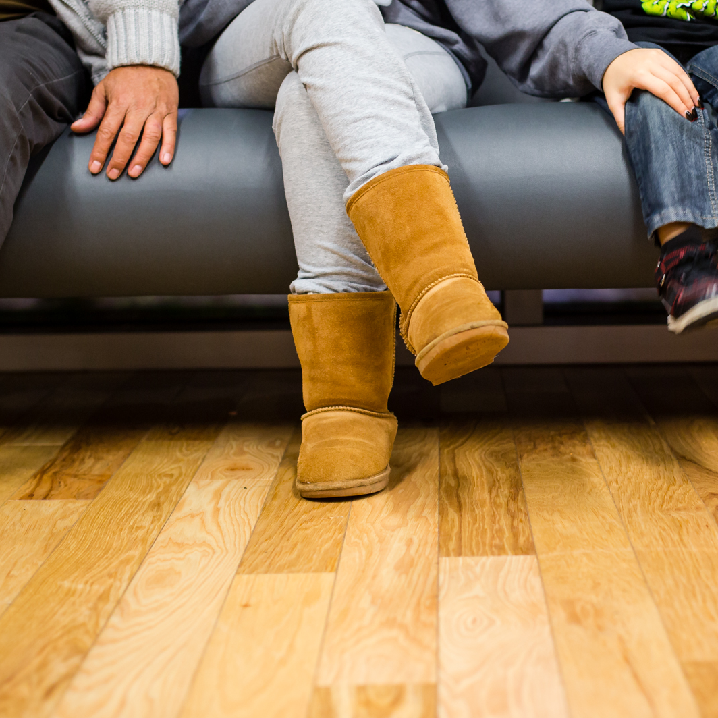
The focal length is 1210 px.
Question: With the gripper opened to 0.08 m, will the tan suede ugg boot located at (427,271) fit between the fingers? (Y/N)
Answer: N

